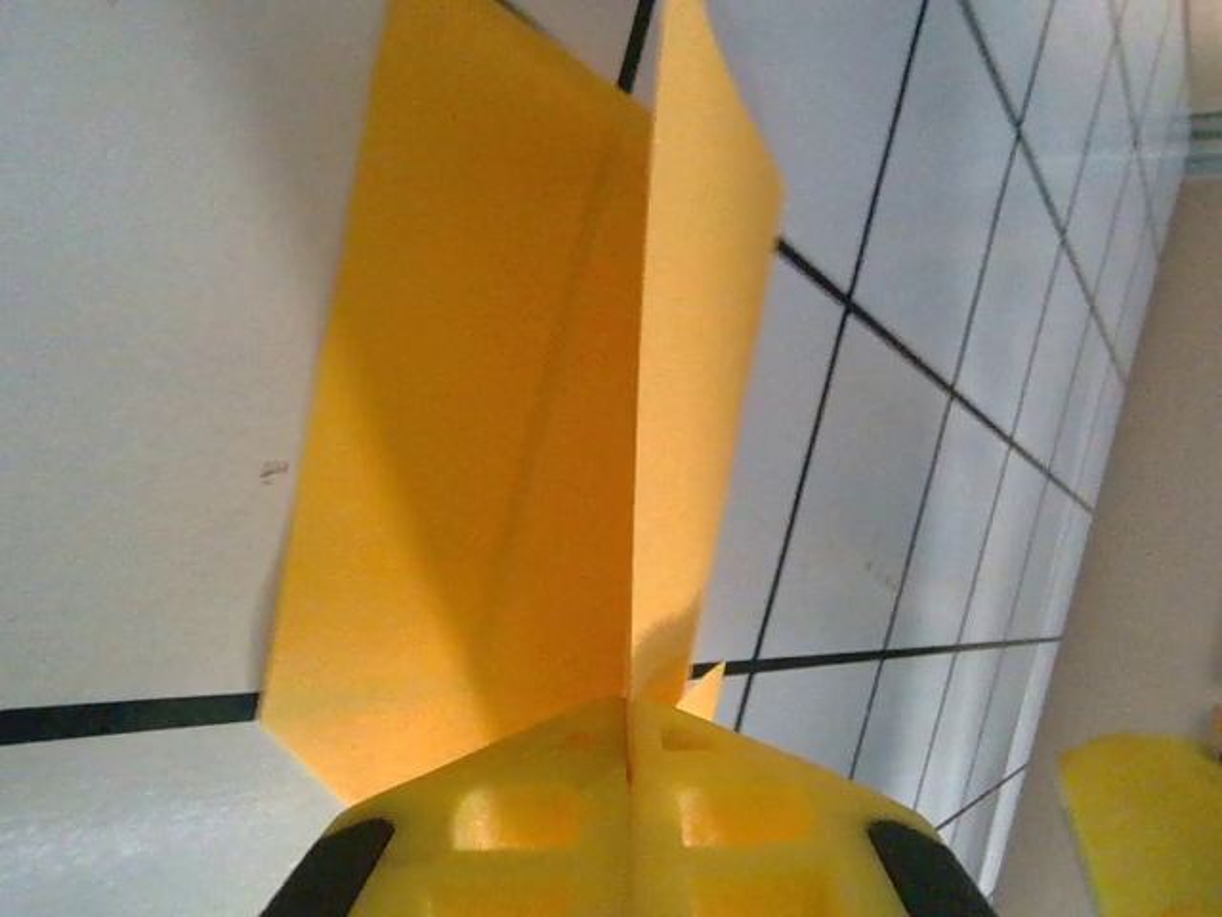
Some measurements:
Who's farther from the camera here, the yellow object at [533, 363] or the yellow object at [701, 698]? The yellow object at [701, 698].
